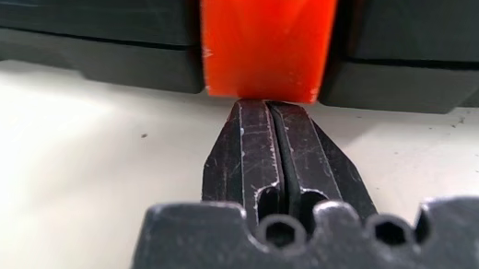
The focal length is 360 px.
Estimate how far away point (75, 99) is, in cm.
11.9
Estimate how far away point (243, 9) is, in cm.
7.1
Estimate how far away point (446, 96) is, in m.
0.096
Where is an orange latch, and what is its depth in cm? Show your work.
Location: (268, 23)
Edge pixels: (199, 19), (332, 27)
Size in the image = √((332 − 199)² + (27 − 19)²) = 133 px
Real size ≈ 2.7 cm
Depth = focal length × real size ÷ size in the image = 360 × 2.7 ÷ 133 = 7.3 cm
